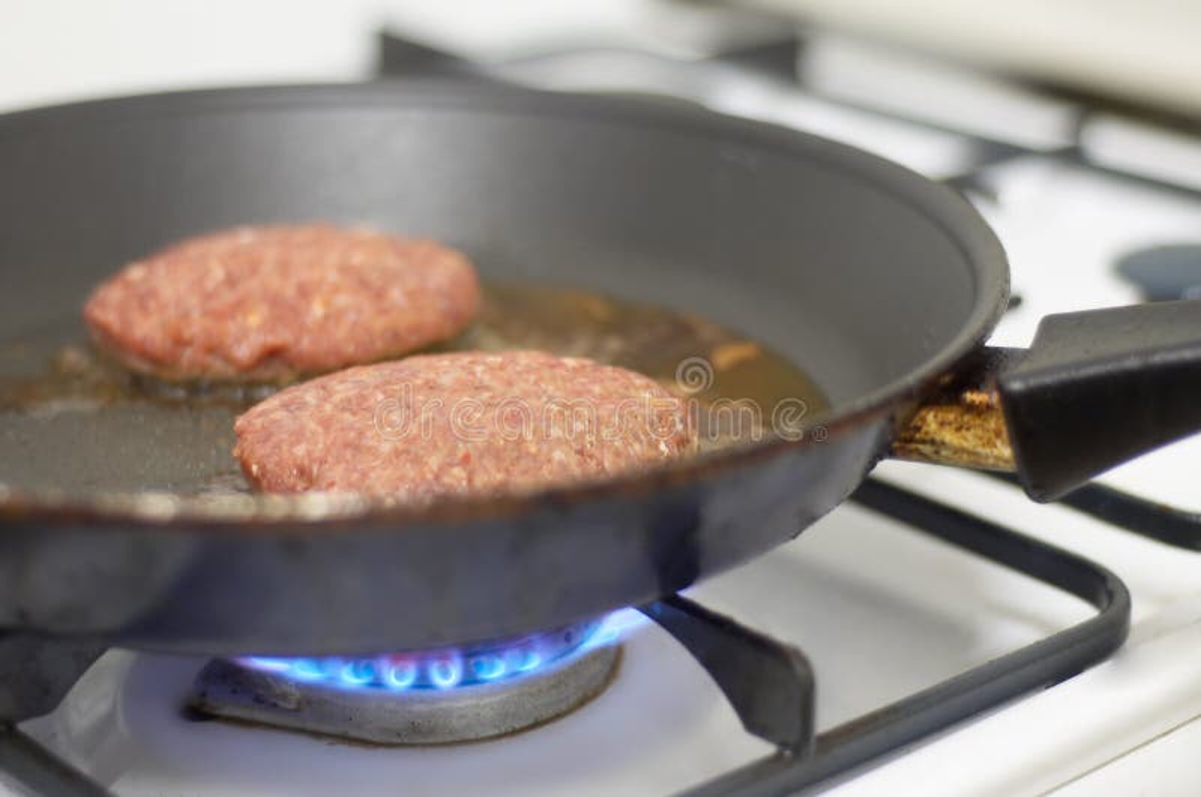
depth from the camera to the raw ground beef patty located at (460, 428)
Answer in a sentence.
As far as I can tell, the raw ground beef patty located at (460, 428) is 21.8 in from the camera.
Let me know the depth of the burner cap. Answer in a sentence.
In camera coordinates, the burner cap has a depth of 20.0 in.
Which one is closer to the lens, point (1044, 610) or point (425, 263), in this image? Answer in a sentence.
Between point (1044, 610) and point (425, 263), the one more in the foreground is point (1044, 610).
